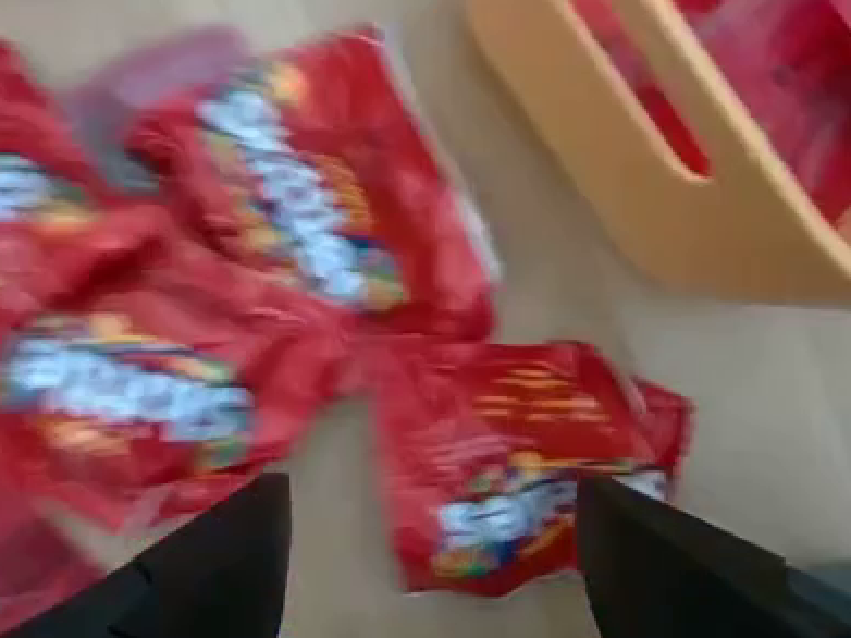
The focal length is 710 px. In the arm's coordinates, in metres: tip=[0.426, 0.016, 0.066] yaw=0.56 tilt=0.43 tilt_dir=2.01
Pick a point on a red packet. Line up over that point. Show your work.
Red packet: pixel (529, 480)
Where the gripper would land: (403, 470)
Error right in the picture ≈ 0.029 m
Error up in the picture ≈ -0.001 m
Picture right, in the arm's axes = (cos(yaw), sin(yaw)) = (cos(0.56), sin(0.56)) = (0.847, 0.531)
Picture up, in the arm's axes = (-sin(yaw), cos(yaw)) = (-0.531, 0.847)
Move = error right × picture right + error up × picture up = 0.029 × (0.847, 0.531) + (-0.001) × (-0.531, 0.847) = (0.025, 0.015) m
Target = tip + move = (0.426, 0.016) + (0.025, 0.015) = (0.451, 0.031) m
Length of the move = √(0.025² + 0.015²) = 0.029 m
Lined up to begin with (within 0.02 m)? 0.029 ≥ 0.02, so no
